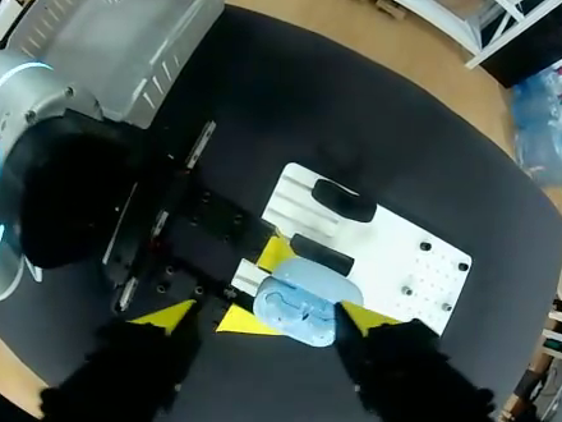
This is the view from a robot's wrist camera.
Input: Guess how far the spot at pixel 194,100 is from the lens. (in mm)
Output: 293 millimetres.
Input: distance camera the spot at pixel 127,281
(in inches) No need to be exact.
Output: 5 inches.
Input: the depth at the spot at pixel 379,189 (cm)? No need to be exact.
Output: 31 centimetres.
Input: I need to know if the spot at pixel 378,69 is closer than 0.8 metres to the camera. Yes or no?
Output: Yes.
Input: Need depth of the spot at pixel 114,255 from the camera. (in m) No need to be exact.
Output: 0.13 metres.
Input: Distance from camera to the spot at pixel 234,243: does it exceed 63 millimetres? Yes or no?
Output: Yes.
